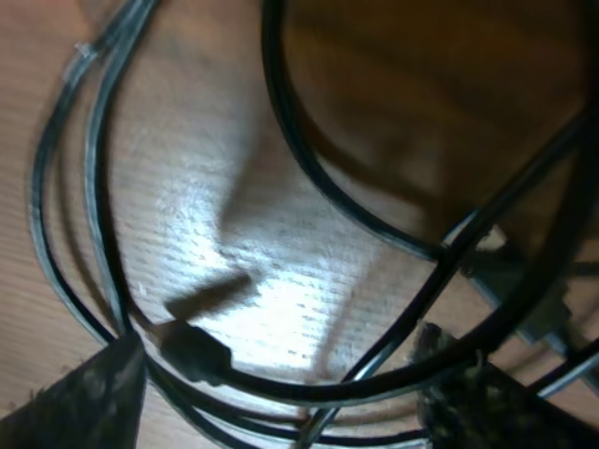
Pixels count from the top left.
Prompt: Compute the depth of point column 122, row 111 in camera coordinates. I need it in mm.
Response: 110mm

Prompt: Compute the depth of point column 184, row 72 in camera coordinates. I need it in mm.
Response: 104mm

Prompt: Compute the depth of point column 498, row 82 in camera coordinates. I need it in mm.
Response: 98mm

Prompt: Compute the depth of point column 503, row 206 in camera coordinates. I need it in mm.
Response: 107mm

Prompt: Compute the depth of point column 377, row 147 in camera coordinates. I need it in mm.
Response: 107mm

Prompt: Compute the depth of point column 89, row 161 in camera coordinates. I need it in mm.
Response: 117mm

